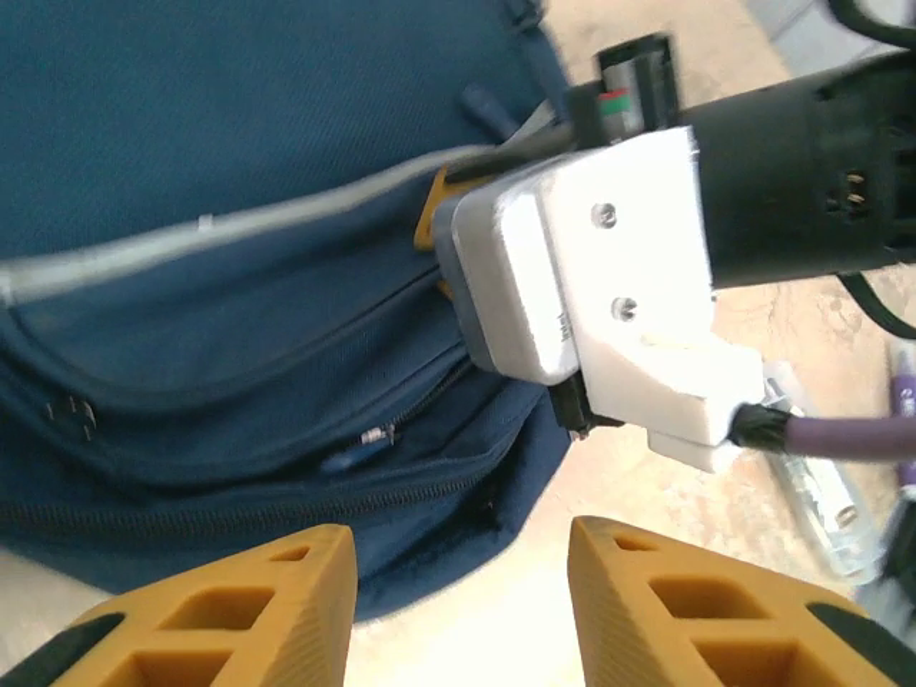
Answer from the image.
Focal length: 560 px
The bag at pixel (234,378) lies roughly 10.4 cm from the fingertips.
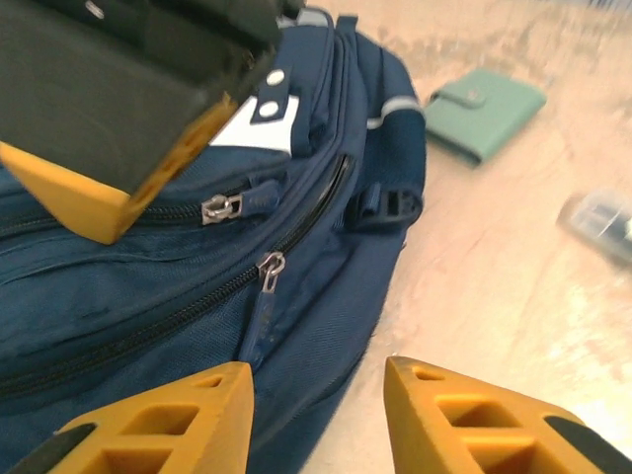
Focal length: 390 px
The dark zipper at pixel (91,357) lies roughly 7.8 cm from the fingertips.
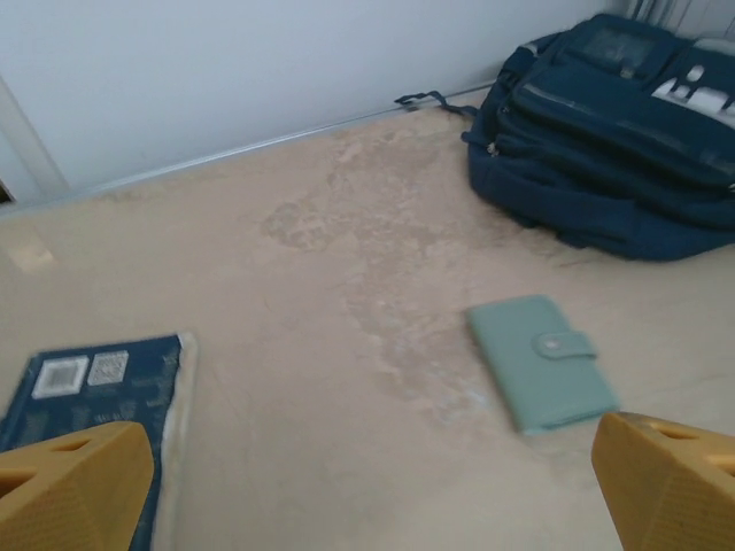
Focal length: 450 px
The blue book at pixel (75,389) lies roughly 32.4 cm from the fingertips.
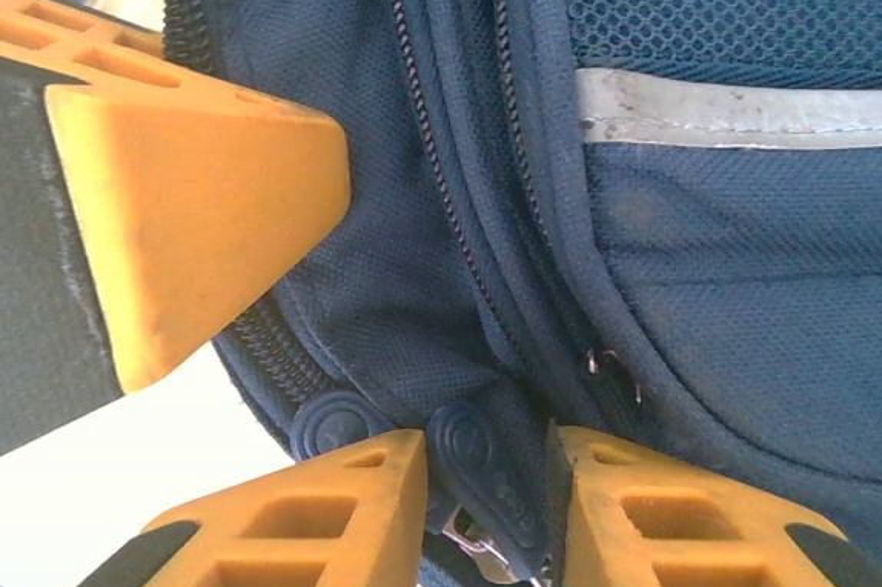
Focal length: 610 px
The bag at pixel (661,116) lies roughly 5.6 cm from the fingertips.
